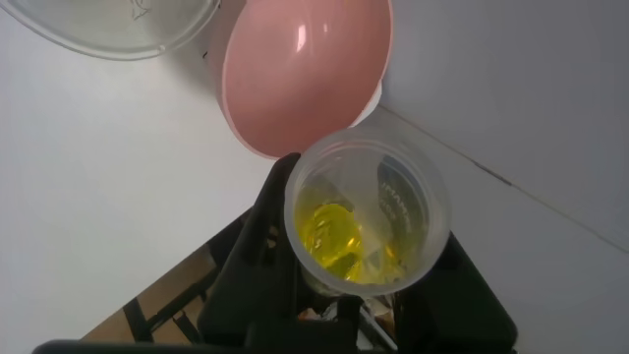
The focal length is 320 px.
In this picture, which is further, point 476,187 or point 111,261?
point 476,187

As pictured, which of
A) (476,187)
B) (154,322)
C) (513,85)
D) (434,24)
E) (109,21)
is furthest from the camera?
(154,322)

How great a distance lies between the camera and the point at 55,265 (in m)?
0.265

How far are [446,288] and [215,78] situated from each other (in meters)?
0.175

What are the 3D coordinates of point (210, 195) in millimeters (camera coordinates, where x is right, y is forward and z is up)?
(-106, 333, -15)

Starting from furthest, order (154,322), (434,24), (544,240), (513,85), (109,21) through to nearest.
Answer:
(154,322)
(544,240)
(434,24)
(513,85)
(109,21)

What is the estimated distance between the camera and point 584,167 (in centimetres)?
26.5

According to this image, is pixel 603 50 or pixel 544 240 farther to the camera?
pixel 544 240

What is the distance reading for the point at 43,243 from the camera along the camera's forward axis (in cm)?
24.8

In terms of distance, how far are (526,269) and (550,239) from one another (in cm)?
5.7

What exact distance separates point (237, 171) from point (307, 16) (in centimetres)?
16.6

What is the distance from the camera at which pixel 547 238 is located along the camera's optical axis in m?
0.339

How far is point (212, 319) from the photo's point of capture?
6.8cm

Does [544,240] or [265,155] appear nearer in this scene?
[265,155]

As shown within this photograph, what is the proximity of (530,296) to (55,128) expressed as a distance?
0.501 m

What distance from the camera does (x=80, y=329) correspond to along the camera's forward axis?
1.067ft

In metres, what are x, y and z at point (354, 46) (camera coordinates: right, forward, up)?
(0.036, 0.271, 0.114)

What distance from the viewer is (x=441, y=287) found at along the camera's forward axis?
0.247ft

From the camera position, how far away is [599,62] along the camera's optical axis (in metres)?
0.209

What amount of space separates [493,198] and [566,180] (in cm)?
8.8

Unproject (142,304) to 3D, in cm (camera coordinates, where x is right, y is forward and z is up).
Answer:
(-45.5, 85.2, -33.3)

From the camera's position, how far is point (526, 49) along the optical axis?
240mm

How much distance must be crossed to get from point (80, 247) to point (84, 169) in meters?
0.080
